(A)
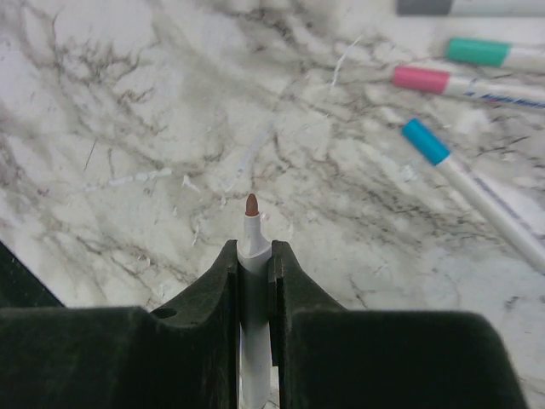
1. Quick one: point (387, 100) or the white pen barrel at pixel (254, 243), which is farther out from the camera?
point (387, 100)
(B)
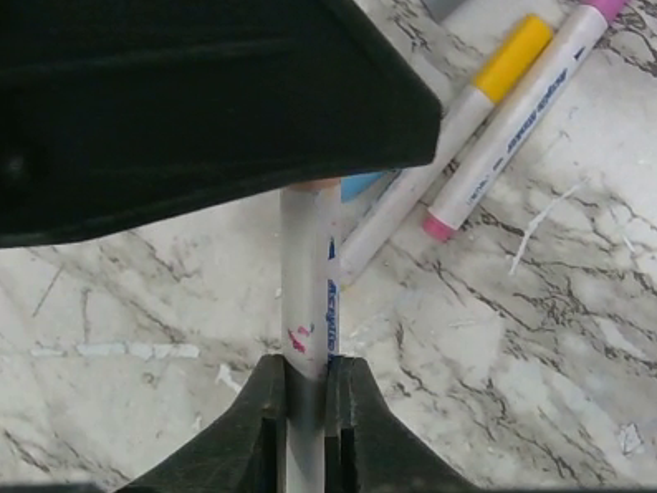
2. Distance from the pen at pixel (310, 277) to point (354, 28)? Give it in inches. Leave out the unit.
2.1
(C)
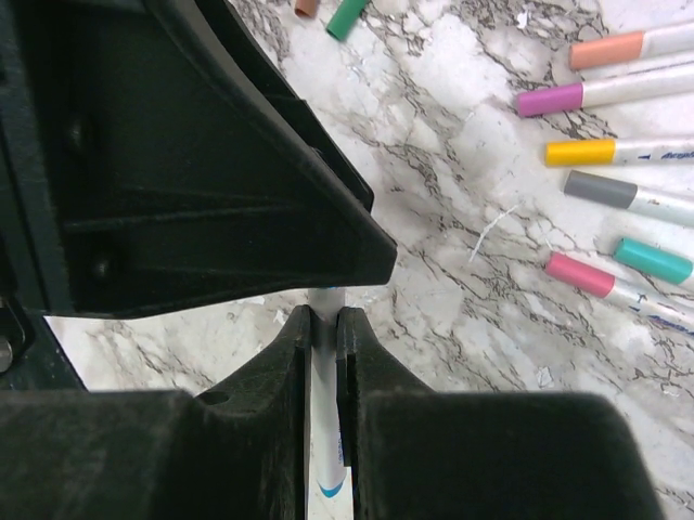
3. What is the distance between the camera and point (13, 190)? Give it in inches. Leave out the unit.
2.9
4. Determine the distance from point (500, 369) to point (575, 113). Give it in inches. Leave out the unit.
5.5
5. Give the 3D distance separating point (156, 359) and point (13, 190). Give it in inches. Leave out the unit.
10.6
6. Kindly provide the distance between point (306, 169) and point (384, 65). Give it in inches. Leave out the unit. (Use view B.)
0.9
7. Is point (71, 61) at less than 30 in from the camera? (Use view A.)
yes
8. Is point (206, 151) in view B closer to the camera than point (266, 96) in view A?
yes
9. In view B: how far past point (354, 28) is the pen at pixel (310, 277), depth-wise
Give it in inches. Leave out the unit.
1.3
